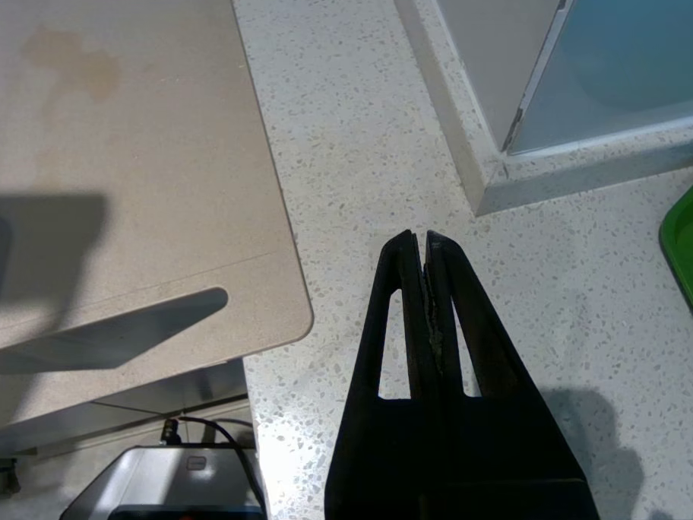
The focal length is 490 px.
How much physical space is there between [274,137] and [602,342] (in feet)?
0.88

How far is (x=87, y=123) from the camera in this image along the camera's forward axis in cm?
37.9

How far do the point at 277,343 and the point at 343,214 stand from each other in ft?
0.32

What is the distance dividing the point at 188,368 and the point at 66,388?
0.08m

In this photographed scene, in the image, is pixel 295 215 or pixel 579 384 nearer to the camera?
pixel 579 384

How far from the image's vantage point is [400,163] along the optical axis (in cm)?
35.1

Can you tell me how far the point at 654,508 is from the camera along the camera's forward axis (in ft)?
0.85

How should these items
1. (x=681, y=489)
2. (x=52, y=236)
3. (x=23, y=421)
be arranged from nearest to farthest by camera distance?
1. (x=681, y=489)
2. (x=23, y=421)
3. (x=52, y=236)

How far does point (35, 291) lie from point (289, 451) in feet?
0.67

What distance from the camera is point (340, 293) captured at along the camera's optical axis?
321 millimetres

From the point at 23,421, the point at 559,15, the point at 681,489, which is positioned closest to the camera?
the point at 559,15

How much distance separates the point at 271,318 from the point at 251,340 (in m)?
0.02

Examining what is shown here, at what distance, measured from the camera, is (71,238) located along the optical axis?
348 mm

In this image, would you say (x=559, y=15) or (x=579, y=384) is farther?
(x=579, y=384)

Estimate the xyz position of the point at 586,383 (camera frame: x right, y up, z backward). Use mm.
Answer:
(146, -75, -287)

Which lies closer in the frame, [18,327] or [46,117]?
[18,327]

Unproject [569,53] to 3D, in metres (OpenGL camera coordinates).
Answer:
(0.105, 0.098, -0.224)

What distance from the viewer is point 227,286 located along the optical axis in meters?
0.33

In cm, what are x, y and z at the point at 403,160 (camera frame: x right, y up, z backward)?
(4.1, 7.2, -35.2)

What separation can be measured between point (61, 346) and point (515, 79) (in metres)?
0.32

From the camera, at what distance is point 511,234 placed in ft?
1.06

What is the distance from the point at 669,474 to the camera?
10.46 inches

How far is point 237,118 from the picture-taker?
37.3 cm
